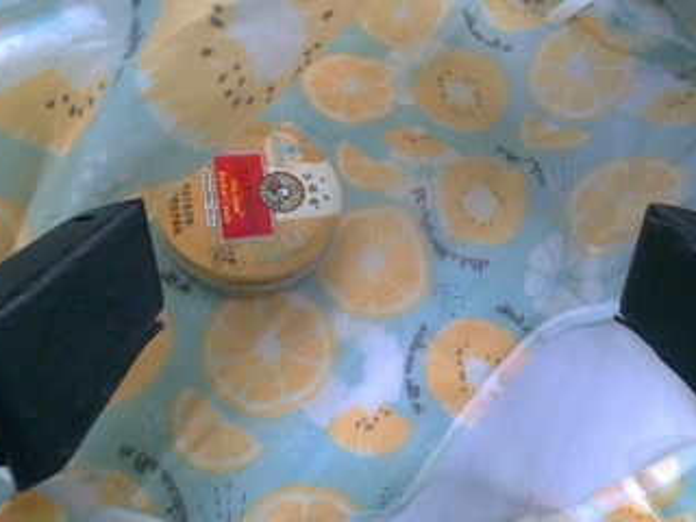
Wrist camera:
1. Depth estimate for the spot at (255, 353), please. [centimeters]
17.6
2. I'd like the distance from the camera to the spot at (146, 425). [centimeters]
15.8
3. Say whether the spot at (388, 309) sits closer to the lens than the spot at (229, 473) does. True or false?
false
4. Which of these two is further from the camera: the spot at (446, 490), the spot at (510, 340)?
spot at (510, 340)
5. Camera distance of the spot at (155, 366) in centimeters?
16.6
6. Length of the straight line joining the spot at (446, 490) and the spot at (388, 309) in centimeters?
7.0
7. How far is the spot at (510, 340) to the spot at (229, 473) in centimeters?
12.3
